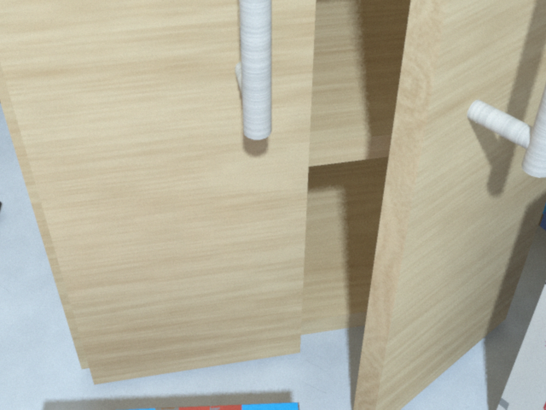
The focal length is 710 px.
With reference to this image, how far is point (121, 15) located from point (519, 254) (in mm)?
257

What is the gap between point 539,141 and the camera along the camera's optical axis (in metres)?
0.245

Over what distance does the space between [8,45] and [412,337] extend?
228 mm

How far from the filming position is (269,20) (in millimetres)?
240

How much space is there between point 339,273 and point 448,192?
0.587 ft

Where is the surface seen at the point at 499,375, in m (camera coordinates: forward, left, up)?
(0.419, -0.133, -0.100)

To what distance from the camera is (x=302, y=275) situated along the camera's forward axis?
381mm

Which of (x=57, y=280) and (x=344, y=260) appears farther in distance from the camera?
(x=344, y=260)

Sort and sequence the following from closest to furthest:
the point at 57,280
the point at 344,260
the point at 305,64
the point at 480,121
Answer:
1. the point at 480,121
2. the point at 305,64
3. the point at 57,280
4. the point at 344,260

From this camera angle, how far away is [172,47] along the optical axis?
276 millimetres

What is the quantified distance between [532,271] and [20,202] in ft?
1.228

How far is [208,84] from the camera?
29.1 centimetres

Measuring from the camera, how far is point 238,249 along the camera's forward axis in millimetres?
358

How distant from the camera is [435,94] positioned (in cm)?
24.2

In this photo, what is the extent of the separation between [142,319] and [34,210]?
86mm

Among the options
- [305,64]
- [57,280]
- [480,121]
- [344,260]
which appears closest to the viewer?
[480,121]

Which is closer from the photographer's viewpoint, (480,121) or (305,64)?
(480,121)

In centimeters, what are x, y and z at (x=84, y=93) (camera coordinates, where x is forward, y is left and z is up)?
(28.2, 7.6, 4.5)

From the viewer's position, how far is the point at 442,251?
1.047 ft

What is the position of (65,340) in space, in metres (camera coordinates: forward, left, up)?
(0.436, 0.129, -0.084)

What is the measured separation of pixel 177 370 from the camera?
0.415 m

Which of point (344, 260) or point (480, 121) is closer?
point (480, 121)

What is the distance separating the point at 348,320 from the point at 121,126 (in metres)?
0.209
